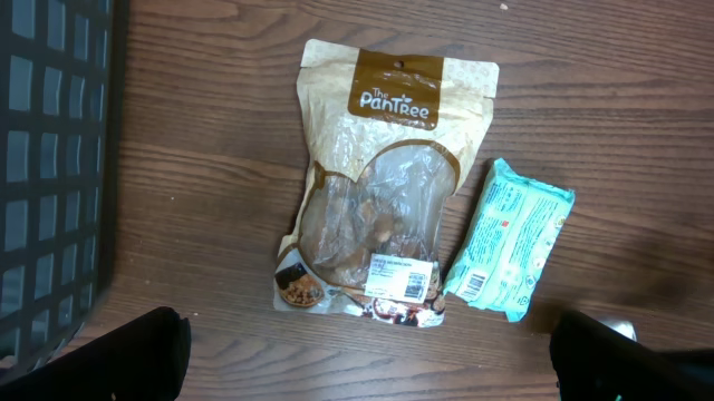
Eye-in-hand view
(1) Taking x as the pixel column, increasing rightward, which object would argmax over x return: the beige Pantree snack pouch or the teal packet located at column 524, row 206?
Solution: the teal packet
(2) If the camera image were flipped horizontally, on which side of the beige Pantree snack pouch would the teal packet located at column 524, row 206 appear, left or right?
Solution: left
